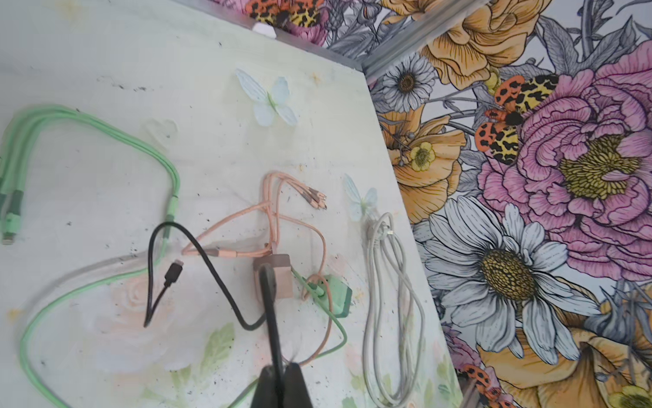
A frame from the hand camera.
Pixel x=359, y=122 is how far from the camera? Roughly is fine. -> 64 cm
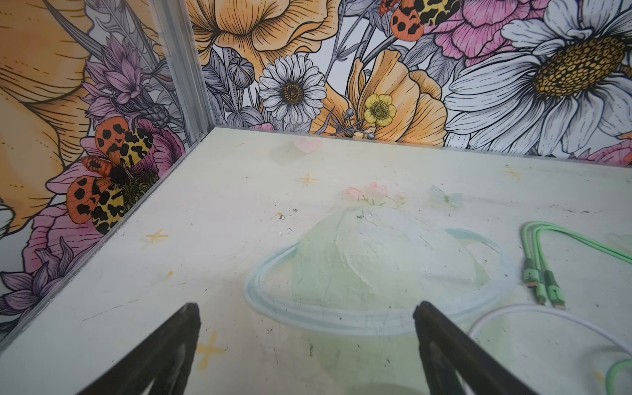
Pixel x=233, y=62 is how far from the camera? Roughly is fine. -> 41 cm
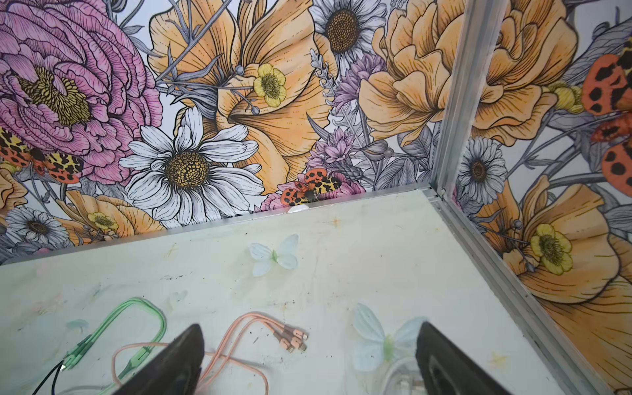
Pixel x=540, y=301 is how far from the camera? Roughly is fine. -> 33 cm
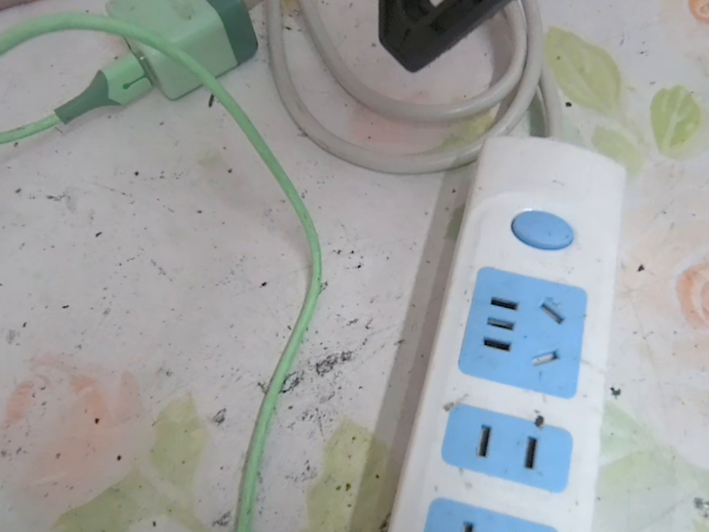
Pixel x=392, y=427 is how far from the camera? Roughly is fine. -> 18 cm
